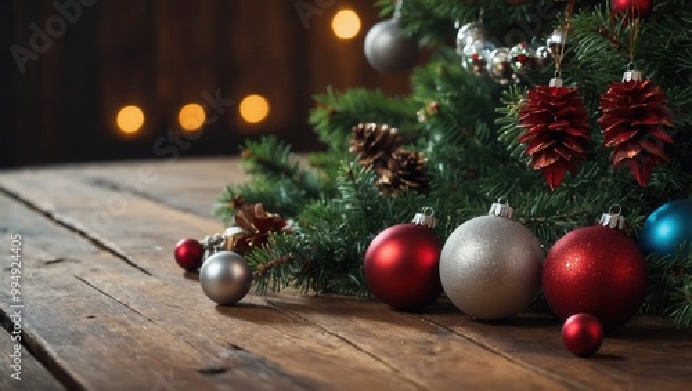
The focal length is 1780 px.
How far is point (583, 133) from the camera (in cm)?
134.8
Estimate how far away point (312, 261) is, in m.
1.46
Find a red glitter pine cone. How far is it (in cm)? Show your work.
Location: (635, 126)
Endpoints: (633, 72), (645, 185)
Apparent span = √((645 − 633)² + (185 − 72)²) = 114 px
Actual span ≈ 8.6 cm
Distance from the camera = focal length × actual span / apparent span = 1780 × 8.6 / 114 = 134.3 cm
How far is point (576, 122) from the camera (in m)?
1.35
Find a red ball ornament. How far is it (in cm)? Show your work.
Location: (595, 274)
Endpoints: (544, 289), (644, 259)
Apparent span = √((644 − 544)² + (289 − 259)²) = 104 px
Actual span ≈ 7.7 cm
Distance from the camera = focal length × actual span / apparent span = 1780 × 7.7 / 104 = 131.8 cm
